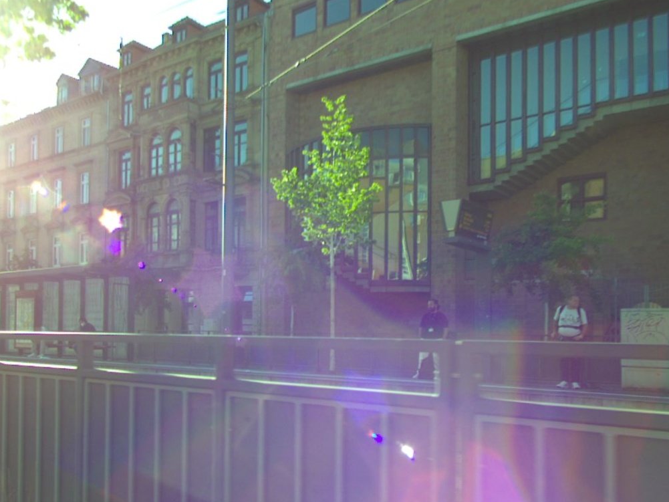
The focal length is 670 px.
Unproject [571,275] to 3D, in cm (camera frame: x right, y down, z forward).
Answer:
(753, 85, 2372)

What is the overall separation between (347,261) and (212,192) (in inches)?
371

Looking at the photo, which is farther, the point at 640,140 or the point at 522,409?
the point at 640,140

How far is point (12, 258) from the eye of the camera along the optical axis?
1507 inches

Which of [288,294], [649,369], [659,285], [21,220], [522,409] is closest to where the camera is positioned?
[522,409]

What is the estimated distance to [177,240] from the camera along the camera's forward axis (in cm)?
3515

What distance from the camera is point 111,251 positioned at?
38952mm

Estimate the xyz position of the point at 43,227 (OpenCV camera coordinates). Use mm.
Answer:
(-19894, -1693, 43353)

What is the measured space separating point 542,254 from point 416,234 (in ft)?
22.1

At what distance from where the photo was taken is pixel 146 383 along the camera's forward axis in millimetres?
14264

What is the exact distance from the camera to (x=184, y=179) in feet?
114

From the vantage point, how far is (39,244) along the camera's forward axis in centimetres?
4349

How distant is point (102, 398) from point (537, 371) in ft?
27.2

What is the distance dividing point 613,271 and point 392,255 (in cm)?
854

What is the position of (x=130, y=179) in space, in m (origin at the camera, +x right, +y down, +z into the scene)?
(-12.04, -4.20, 38.54)

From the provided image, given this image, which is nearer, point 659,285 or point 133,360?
point 133,360

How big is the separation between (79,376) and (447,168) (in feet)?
58.8

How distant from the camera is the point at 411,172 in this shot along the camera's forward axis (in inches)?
1334

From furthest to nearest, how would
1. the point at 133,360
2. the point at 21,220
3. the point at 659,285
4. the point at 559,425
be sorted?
the point at 21,220 → the point at 659,285 → the point at 133,360 → the point at 559,425

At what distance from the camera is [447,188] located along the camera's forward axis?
94.2 feet

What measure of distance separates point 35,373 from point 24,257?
24.9 meters

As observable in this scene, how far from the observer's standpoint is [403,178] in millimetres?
29108

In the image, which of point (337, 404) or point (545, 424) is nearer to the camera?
point (545, 424)
